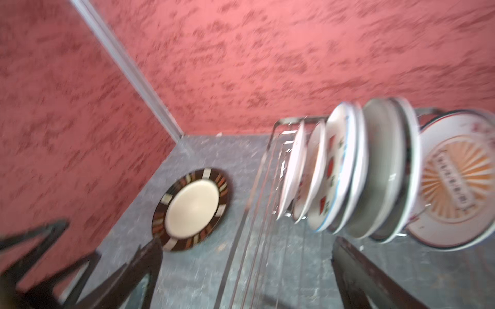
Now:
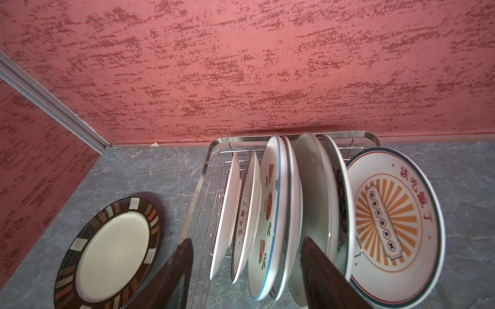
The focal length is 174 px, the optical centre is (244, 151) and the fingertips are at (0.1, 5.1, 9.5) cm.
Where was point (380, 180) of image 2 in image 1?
[455, 143]
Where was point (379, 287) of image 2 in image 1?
[444, 237]
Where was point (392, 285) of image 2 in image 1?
[458, 231]
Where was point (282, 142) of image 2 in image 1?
[350, 105]
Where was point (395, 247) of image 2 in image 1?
[466, 198]
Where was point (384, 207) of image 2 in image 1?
[456, 167]
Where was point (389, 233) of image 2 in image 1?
[460, 188]
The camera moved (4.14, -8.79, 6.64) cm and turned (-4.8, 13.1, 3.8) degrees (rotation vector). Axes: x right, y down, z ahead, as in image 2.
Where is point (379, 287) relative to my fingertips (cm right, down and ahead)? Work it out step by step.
Match in image 1: (444, 237)
Lens distortion: small
With the camera's turn undone = (444, 237) rotated by (4.8, -13.1, -3.8) degrees = (369, 196)
Parallax in y = 196 − 287 = -91 px
Pixels from centre = 196 − 151 = 45 px
Depth = (focal length × move down − pixels from centre × move ahead) / parallax = (174 × (-8.79) − 45 × 6.64) / (-91) = (-1529.46 − 298.8) / (-91) = -1828.26 / (-91) = 20.1 cm
Right of the camera ≈ 15.7 cm
Down from the camera ≈ 14.7 cm
Offset = (right, down, depth) − fingertips = (15.7, 14.7, 20.1) − (0.1, 5.1, 9.5) = (15.6, 9.6, 10.6) cm
If I closed now, would that point be between the fingertips? no
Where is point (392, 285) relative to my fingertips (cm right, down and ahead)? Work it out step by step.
Match in image 1: (458, 231)
Lens distortion: small
With the camera's turn undone = (458, 231) rotated by (4.8, -13.1, -3.8) degrees = (378, 190)
Parallax in y = 190 − 285 = -95 px
Pixels from centre = 190 − 151 = 39 px
Depth = (focal length × move down − pixels from centre × move ahead) / parallax = (174 × (-8.79) − 39 × 6.64) / (-95) = (-1529.46 − 258.96) / (-95) = -1788.42 / (-95) = 18.8 cm
Right of the camera ≈ 16.1 cm
Down from the camera ≈ 13.6 cm
Offset = (right, down, depth) − fingertips = (16.1, 13.6, 18.8) − (0.1, 5.1, 9.5) = (16.0, 8.5, 9.3) cm
If I closed now, would that point be between the fingertips? no
